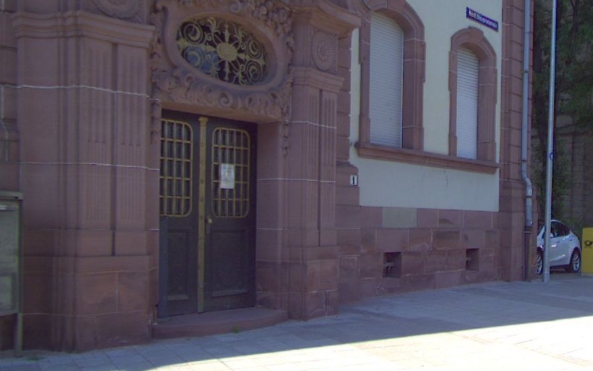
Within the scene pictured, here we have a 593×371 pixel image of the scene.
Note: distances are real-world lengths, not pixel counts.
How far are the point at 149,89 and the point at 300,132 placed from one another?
2.11m

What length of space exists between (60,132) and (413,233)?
6.56m

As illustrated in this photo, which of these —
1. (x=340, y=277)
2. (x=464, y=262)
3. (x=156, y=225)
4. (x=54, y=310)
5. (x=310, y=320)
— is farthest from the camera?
(x=464, y=262)

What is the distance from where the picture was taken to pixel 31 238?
6873 millimetres

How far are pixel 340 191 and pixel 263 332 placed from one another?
10.2ft

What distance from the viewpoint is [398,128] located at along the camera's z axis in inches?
467

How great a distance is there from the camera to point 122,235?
698 centimetres

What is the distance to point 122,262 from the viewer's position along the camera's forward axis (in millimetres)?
6948

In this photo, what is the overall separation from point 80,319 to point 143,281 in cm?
70

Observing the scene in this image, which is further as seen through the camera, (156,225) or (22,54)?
(156,225)

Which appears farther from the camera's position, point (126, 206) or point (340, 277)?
point (340, 277)

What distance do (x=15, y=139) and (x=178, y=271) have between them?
2284 millimetres

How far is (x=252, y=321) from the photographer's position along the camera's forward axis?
7.93 m

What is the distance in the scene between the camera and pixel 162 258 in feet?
25.0

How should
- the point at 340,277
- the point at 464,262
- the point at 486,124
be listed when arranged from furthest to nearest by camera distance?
the point at 486,124
the point at 464,262
the point at 340,277

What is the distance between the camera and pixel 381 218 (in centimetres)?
1109

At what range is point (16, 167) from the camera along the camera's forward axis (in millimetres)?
6905

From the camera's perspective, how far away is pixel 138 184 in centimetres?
714

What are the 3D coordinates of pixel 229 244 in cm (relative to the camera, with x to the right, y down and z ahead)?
(-83, 73, 866)

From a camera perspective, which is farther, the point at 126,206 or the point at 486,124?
the point at 486,124

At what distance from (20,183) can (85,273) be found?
108 centimetres

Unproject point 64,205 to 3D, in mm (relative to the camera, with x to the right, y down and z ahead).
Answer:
(-2240, 196, 6867)

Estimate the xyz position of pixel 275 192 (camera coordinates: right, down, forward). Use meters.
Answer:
(-0.25, 0.10, 8.73)
